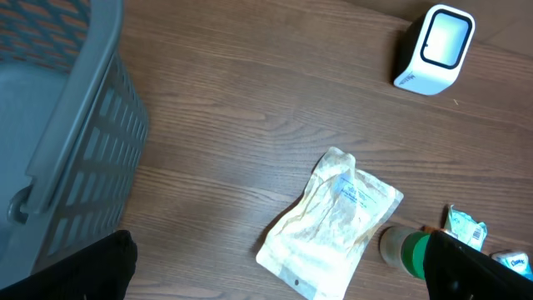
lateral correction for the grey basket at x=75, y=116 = left
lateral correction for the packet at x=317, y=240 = right
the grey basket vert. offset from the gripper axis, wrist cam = up: 0.021m
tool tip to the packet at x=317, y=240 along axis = 0.240m
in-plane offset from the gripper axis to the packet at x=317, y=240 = right: 0.077m, down: 0.233m
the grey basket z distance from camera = 0.157m
